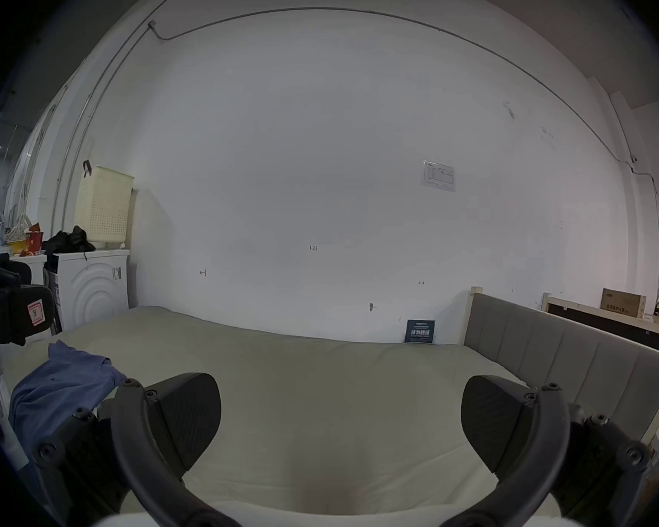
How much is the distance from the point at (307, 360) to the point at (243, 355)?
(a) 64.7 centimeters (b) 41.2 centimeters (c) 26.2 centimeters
c

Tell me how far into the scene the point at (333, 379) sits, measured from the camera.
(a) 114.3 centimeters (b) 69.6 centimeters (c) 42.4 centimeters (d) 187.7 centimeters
b

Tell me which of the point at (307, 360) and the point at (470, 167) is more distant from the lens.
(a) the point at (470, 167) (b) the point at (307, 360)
a

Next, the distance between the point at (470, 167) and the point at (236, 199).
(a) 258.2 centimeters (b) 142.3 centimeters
b

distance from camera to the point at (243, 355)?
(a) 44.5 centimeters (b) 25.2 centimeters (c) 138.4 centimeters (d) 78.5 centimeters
d

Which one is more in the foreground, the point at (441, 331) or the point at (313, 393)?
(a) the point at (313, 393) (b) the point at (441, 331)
a

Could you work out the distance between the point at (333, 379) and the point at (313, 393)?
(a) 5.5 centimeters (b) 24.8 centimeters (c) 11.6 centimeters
c

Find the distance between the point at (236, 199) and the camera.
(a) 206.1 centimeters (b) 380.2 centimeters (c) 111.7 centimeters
c

